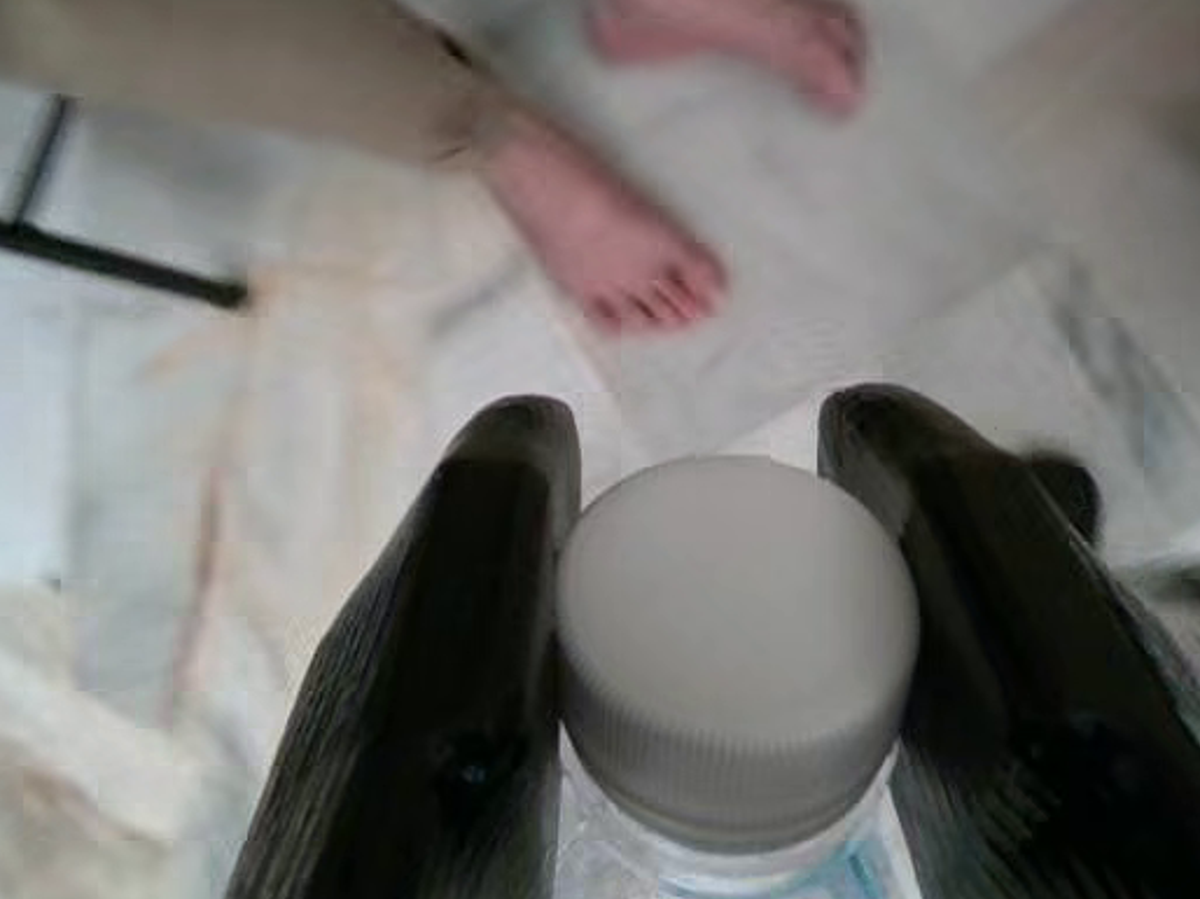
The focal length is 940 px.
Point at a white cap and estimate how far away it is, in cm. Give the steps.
Location: (738, 601)
Endpoints: (737, 458), (737, 848)
Size in pixels = 848 − 458 = 390 px
Actual size ≈ 3.0 cm
Depth = focal length × actual size / size in pixels = 940 × 3.0 / 390 = 7.2 cm
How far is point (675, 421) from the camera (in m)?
0.679
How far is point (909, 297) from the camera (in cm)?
65.2
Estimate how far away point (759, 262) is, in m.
0.677
